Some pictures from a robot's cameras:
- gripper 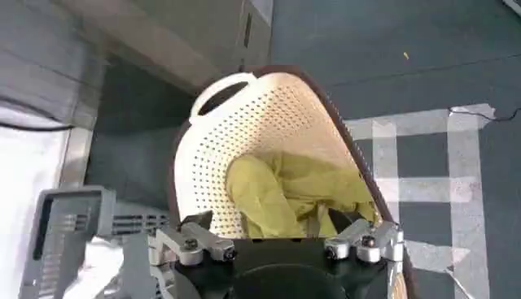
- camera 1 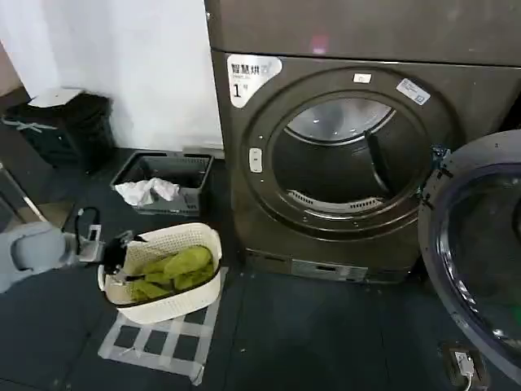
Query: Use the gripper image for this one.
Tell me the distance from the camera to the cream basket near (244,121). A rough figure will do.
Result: 49 cm
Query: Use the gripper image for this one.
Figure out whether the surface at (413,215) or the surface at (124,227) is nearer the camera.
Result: The surface at (413,215)
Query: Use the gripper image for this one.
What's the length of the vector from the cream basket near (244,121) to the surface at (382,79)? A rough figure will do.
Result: 29 cm
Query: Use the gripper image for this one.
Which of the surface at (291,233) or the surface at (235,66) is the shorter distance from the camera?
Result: The surface at (291,233)
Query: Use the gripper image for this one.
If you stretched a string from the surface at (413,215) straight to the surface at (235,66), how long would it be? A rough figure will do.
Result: 44 cm
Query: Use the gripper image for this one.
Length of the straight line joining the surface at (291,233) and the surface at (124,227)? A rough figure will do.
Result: 35 cm
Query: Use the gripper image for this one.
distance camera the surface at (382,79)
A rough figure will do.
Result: 53 cm
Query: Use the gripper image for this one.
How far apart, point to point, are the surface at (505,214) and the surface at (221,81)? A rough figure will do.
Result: 46 cm
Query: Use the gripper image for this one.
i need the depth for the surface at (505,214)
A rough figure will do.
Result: 39 cm
